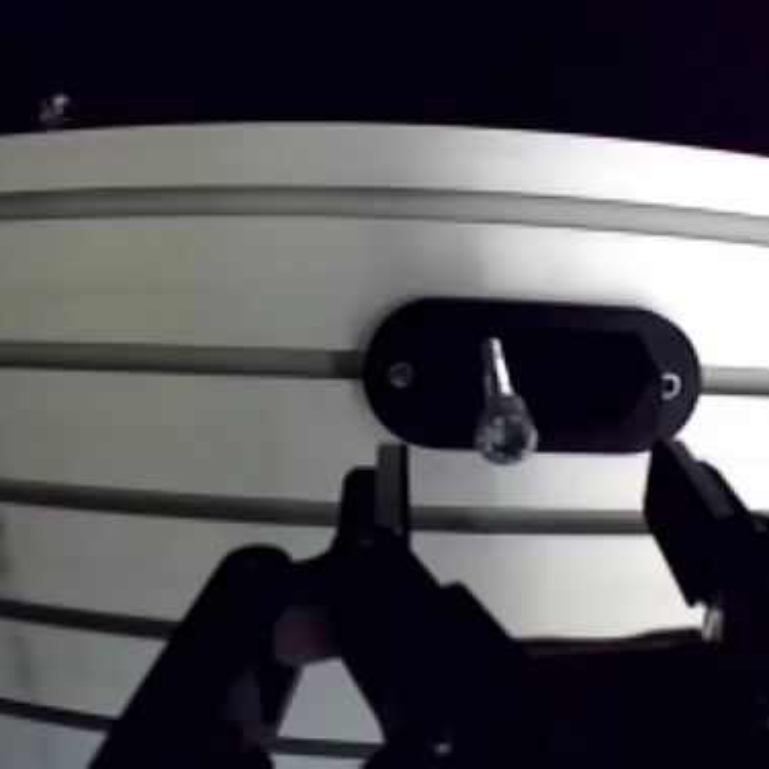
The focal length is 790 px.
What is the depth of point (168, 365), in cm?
24.9
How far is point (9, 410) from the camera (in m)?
0.248
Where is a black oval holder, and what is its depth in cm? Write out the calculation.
Pixel: (604, 381)
Edge pixels: (360, 376), (701, 389)
Span in pixels = sqrt((701 - 360)**2 + (389 - 376)**2) = 341 px
Physical span ~ 10.5 cm
Depth = focal length * physical span / span in pixels = 790 * 10.5 / 341 = 24.3 cm
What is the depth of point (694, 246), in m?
0.230
